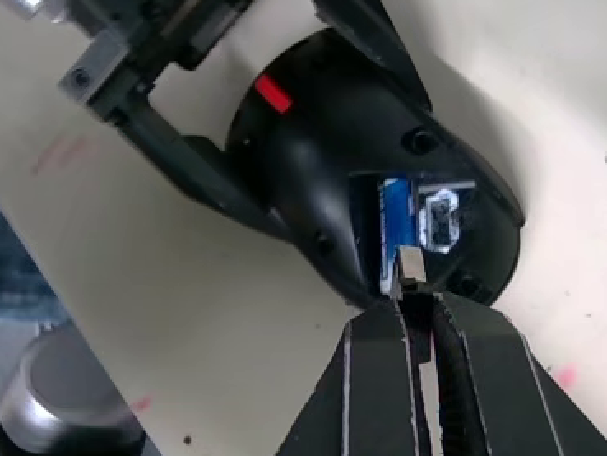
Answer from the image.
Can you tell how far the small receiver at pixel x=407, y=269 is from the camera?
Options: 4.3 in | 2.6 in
4.3 in

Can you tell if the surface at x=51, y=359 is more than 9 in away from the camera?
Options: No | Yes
Yes

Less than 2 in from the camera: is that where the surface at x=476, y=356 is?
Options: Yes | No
No

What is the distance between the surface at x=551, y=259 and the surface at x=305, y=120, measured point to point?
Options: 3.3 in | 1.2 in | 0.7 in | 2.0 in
3.3 in

